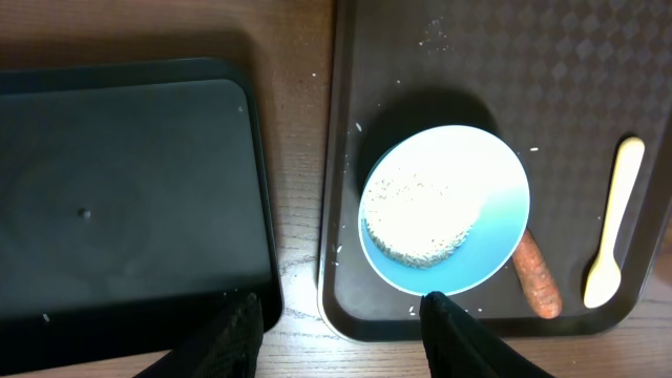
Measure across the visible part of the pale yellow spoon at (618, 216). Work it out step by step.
Physical size: about 15.5 cm
Edges: (597, 305), (637, 138)
Size in the image = sqrt((637 - 597)^2 + (305 - 138)^2) = 172 px
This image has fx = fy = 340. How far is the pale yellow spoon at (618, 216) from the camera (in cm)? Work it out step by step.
Depth = focal length * physical size / size in the image = 340 * 15.5 / 172 = 30.6 cm
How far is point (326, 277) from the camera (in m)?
0.28
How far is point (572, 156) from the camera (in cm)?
28.0
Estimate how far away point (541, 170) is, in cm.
27.9
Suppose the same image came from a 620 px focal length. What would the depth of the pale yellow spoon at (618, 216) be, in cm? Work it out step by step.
Depth = focal length * physical size / size in the image = 620 * 15.5 / 172 = 55.9 cm
